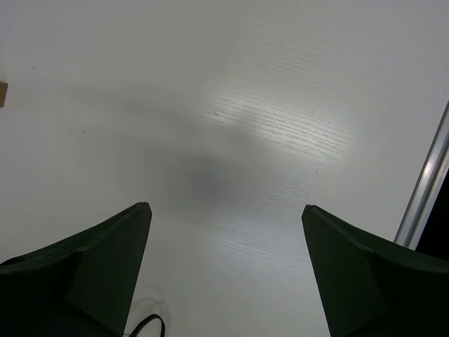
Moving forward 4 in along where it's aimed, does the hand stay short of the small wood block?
yes
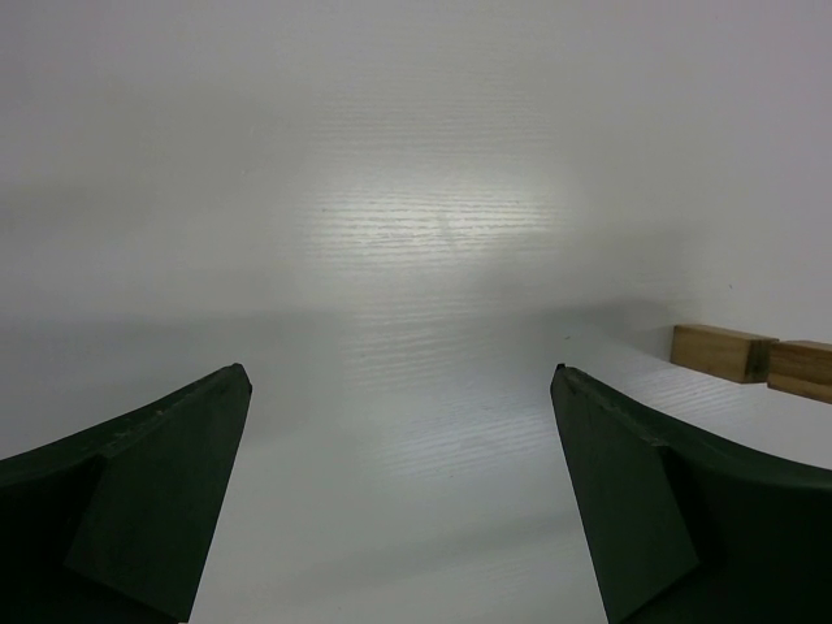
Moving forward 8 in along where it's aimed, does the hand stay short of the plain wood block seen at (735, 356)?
no
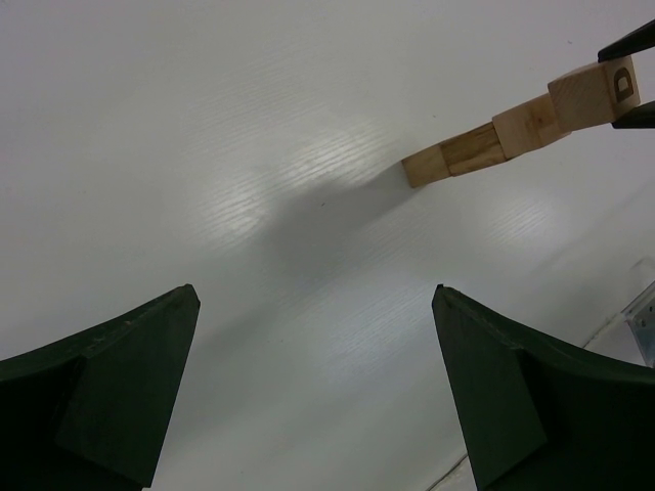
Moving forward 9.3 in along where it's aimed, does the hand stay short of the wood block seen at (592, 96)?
no
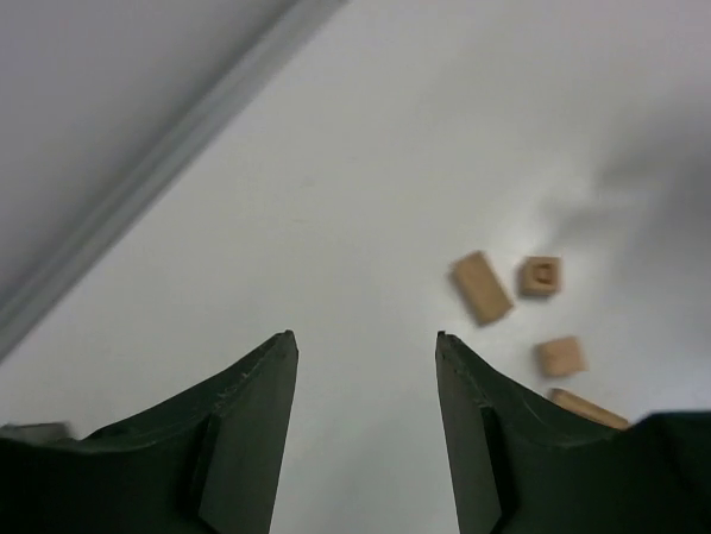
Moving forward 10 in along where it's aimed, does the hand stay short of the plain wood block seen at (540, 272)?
no
